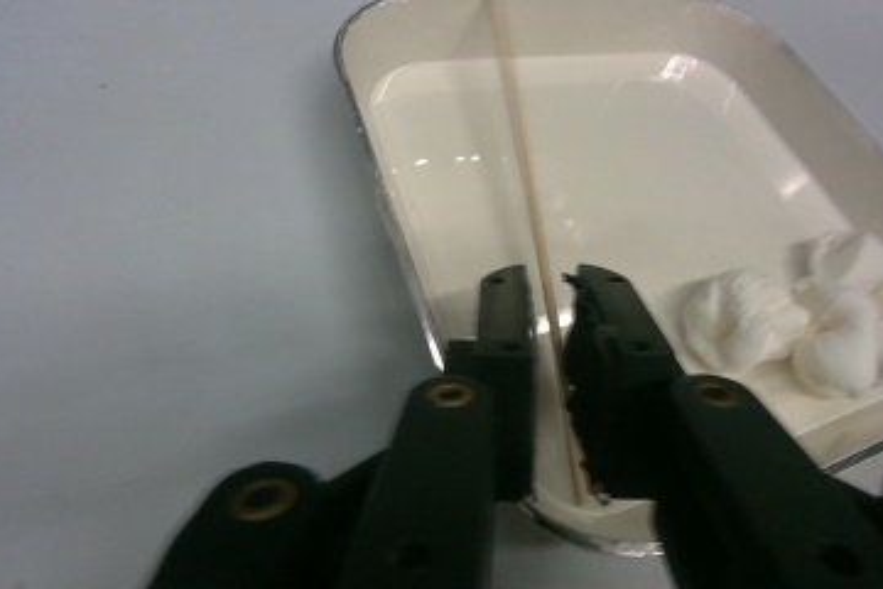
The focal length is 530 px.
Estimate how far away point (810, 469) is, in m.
0.056
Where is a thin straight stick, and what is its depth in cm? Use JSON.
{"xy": [516, 133], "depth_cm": 15.5}
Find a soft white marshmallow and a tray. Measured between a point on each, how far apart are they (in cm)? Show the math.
Soft white marshmallow: at (744, 322), depth ≈ 12.8 cm
Tray: at (705, 160), depth ≈ 16.7 cm
Gap in the image plane ≈ 4.9 cm
Depth gap = 16.7 - 12.8 = 3.9 cm
Total distance = √(gap in the image plane² + depth gap²) = √(4.9² + 3.9²) = 6.3 cm
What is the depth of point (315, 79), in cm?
15.1
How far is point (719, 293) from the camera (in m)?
0.132
